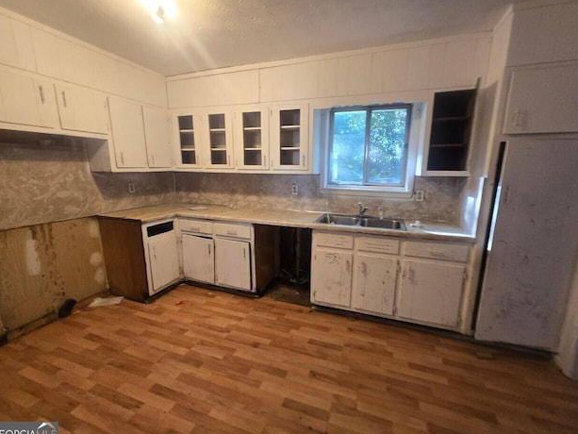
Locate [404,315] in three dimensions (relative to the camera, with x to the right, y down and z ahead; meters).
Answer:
(1.06, 0.90, 2.22)

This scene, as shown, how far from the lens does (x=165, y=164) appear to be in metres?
3.13

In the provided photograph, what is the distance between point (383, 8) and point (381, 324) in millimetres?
2551

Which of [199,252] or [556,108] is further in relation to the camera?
[199,252]

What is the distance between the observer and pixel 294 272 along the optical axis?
3.23 metres

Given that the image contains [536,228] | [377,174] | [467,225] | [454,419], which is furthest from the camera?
[377,174]

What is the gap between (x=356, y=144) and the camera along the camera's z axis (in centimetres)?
280

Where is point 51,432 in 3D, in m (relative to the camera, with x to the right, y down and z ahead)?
(-1.32, 1.20, 1.38)

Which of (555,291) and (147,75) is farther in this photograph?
(147,75)

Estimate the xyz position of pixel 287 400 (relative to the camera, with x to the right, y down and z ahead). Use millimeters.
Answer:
(-11, 1161, 1549)

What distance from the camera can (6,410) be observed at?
4.89 feet

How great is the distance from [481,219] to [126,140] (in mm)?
3452

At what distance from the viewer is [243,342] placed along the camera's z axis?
2078 mm

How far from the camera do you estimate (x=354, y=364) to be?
184cm

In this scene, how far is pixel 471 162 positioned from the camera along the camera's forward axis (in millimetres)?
2072

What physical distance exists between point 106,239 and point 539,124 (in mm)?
3953

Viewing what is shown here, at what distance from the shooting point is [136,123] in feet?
9.06

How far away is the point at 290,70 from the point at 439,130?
1.57 m

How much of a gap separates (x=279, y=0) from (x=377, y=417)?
107 inches

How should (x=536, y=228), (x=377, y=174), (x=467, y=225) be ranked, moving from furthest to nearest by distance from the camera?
(x=377, y=174)
(x=467, y=225)
(x=536, y=228)

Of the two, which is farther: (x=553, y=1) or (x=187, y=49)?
(x=187, y=49)

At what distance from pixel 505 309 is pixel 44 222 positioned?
4.04 m

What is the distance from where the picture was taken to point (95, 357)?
1.91 m
